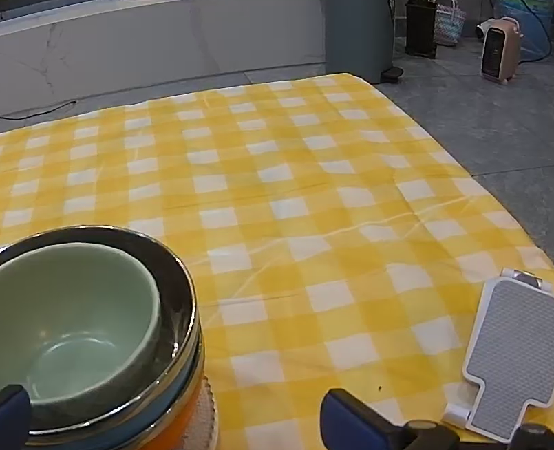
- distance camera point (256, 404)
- 12.1 inches
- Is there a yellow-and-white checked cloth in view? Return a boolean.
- true
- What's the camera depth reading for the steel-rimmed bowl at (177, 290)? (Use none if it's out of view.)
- 9.0 inches
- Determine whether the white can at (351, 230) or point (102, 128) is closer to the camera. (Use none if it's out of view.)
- none
